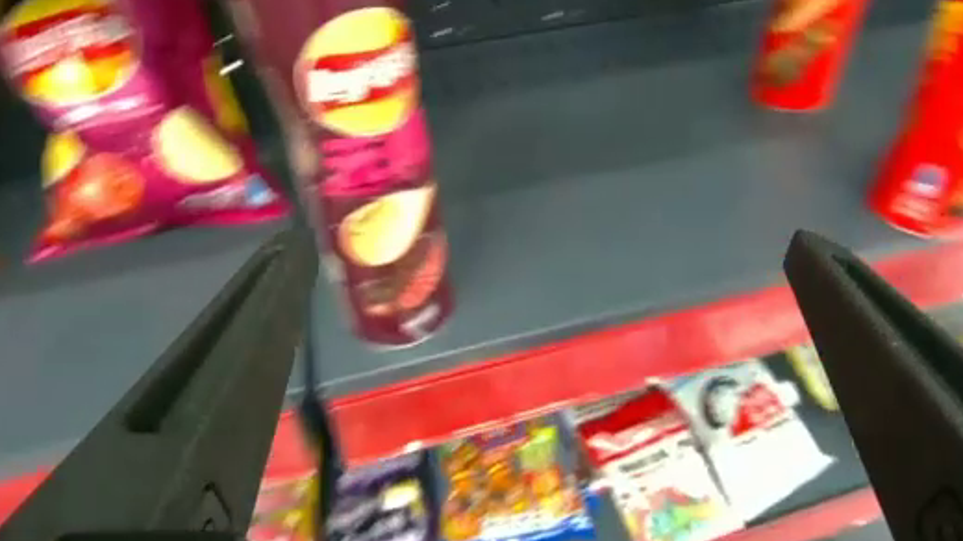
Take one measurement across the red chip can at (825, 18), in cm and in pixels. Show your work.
Physical span ≈ 6.3 cm
Edges: (775, 2), (856, 29)
Span in pixels = sqrt((856 - 775)^2 + (29 - 2)^2) = 85 px
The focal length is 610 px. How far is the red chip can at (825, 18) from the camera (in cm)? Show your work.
Distance = focal length * physical span / span in pixels = 610 * 6.3 / 85 = 45.2 cm
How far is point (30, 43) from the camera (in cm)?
35.9
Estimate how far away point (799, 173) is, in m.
0.433
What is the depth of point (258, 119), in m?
0.485
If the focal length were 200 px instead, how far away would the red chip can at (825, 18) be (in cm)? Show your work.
Distance = focal length * physical span / span in pixels = 200 * 6.3 / 85 = 14.8 cm
